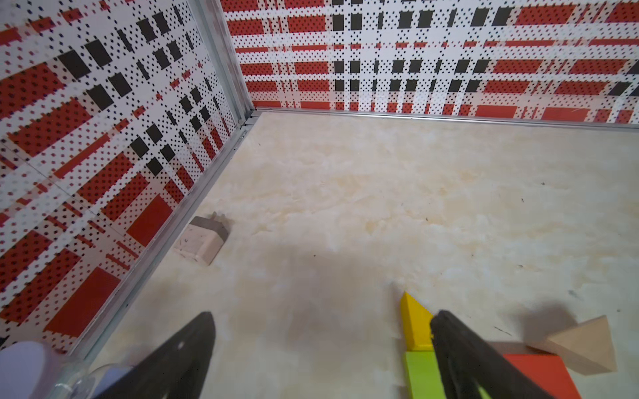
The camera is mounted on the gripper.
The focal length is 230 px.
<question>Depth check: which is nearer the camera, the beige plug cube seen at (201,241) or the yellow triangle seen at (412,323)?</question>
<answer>That would be the yellow triangle.</answer>
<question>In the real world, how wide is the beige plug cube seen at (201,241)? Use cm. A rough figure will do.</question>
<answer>About 5 centimeters across.</answer>
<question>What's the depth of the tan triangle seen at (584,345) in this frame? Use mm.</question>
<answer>It's roughly 167 millimeters from the lens.</answer>
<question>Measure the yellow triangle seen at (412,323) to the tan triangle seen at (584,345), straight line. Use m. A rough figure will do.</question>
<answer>Estimated: 0.12 meters.</answer>
